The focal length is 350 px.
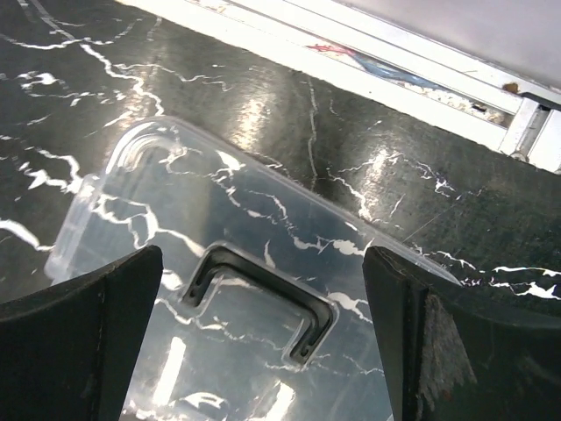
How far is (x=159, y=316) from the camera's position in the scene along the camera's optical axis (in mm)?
217

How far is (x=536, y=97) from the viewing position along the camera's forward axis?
19.3cm

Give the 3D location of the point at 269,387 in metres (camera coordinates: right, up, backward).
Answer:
(-0.008, -0.114, -0.225)

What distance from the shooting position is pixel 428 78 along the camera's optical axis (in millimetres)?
191

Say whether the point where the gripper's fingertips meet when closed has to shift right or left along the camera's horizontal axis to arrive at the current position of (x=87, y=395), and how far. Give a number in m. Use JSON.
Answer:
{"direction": "left", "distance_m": 0.042}

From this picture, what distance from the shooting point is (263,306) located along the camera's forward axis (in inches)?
8.39

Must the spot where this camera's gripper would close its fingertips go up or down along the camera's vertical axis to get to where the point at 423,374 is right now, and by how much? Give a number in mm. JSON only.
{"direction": "down", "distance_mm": 26}

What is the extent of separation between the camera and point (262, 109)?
18.9 centimetres

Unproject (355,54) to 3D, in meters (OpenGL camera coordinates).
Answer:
(0.041, 0.087, -0.189)

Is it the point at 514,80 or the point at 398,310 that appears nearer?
the point at 398,310

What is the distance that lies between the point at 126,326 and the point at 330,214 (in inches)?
4.87

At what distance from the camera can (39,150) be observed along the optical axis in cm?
19.8

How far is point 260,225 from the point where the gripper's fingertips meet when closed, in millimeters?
54

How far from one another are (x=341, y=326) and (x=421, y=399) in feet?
0.402

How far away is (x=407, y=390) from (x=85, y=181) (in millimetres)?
195

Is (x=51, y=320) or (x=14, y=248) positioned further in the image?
(x=14, y=248)

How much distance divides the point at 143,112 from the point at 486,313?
0.610 feet

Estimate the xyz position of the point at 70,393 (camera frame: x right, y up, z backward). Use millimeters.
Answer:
(-50, -43, -81)

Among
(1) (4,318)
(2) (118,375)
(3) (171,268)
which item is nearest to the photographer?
(1) (4,318)

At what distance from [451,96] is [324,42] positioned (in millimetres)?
77

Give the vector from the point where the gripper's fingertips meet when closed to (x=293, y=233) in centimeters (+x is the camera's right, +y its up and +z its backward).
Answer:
(1.5, 0.5, -5.4)

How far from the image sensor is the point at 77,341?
0.084 meters

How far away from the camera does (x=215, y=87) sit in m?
0.188

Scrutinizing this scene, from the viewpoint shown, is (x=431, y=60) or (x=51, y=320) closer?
(x=51, y=320)

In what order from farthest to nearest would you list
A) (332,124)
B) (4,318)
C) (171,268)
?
(171,268) → (332,124) → (4,318)

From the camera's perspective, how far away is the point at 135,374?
0.226 meters

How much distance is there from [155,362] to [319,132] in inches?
7.04
